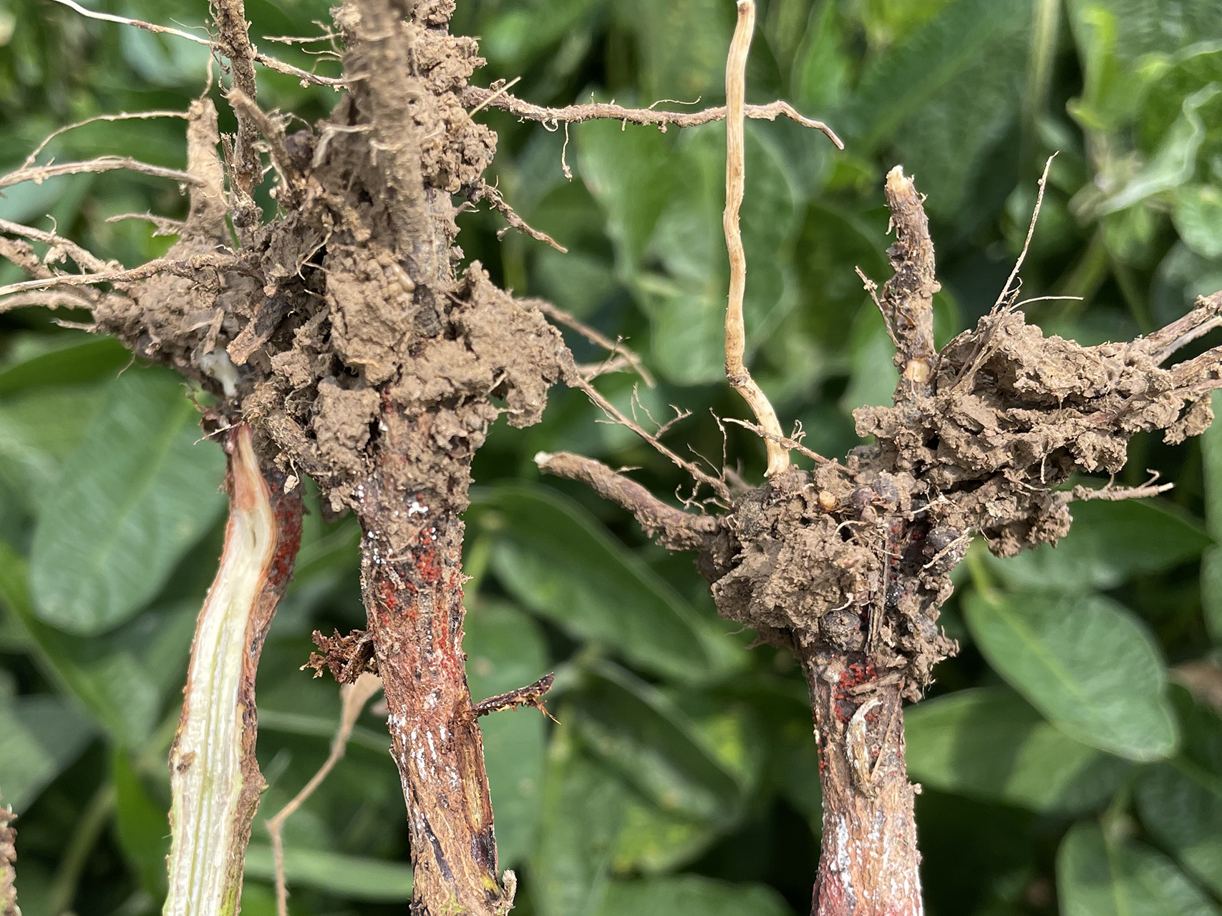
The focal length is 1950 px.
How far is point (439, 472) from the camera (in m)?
0.183
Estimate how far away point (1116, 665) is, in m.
0.237
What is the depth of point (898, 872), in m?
0.188
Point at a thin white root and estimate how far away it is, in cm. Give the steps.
Location: (738, 242)
Endpoints: (738, 2), (768, 475)
Span in the image = √((768 − 738)² + (475 − 2)²) = 474 px
Actual span ≈ 4.7 cm
Depth = focal length × actual span / span in the image = 1950 × 4.7 / 474 = 19.3 cm
